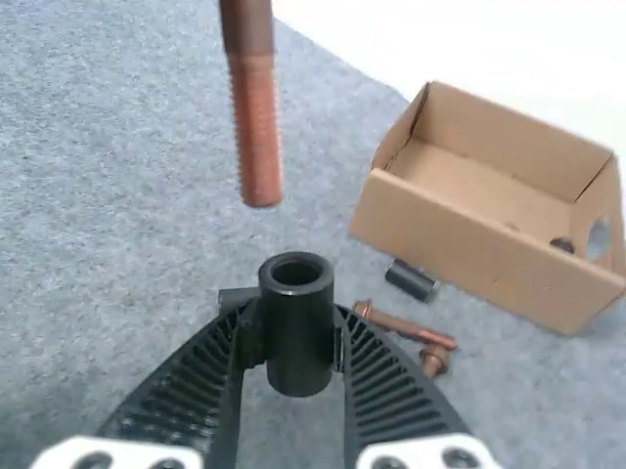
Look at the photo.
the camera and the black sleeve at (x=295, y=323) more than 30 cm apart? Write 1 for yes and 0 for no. 0
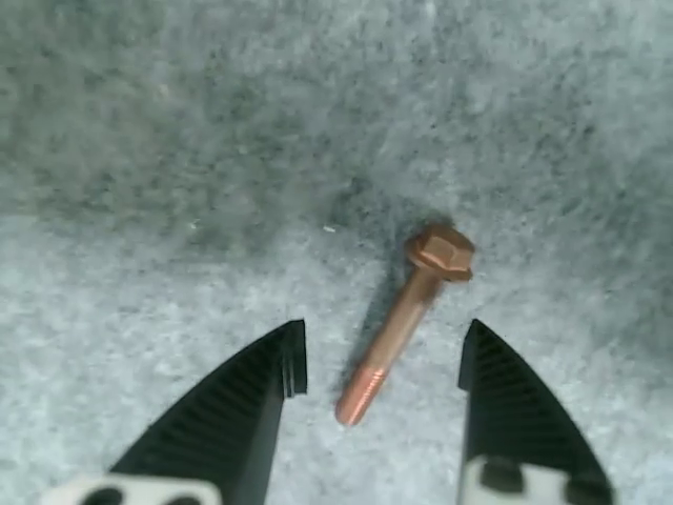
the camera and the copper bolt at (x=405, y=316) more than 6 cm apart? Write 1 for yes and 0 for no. 1
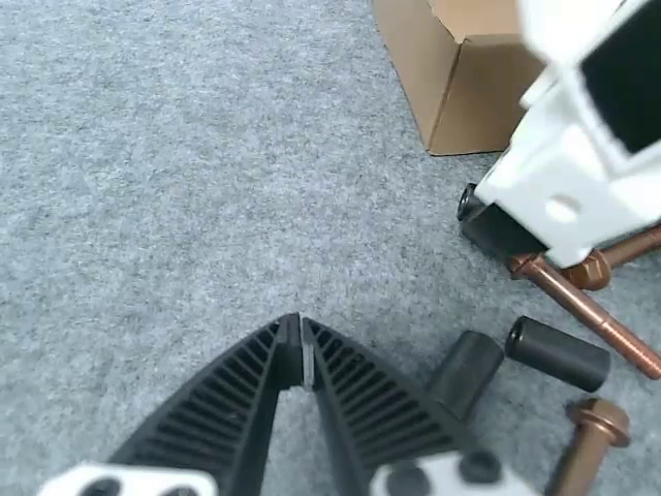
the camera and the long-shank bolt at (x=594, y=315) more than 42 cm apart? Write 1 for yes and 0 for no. 0
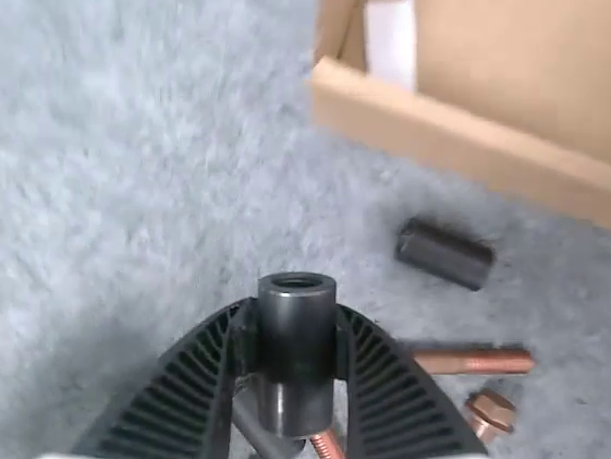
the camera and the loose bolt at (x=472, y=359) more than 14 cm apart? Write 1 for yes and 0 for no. 1
